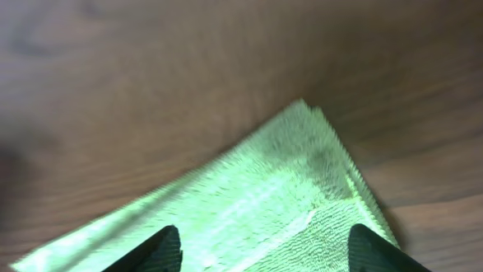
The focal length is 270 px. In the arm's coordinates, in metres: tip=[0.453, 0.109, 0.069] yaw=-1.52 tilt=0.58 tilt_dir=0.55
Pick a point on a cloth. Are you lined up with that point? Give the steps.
Cloth: pixel (264, 209)
Spot straight below the gripper: (298, 211)
Offset right in the image ~ -0.022 m
Offset up in the image ~ -0.001 m
Image right, in the arm's axes = (cos(yaw), sin(yaw)) = (cos(-1.52), sin(-1.52)) = (0.051, -0.999)
Image up, in the arm's axes = (-sin(yaw), cos(yaw)) = (0.999, 0.051)
Move = offset right * image right + offset up * image up = -0.022 * (0.051, -0.999) + (-0.001) * (0.999, 0.051) = (-0.002, 0.022) m
Target = tip + move = (0.453, 0.109) + (-0.002, 0.022) = (0.451, 0.131) m
Length of the move = sqrt((-0.002)**2 + 0.022**2) = 0.022 m
Lined up (within 0.02 m)? 0.022 >= 0.02, so no
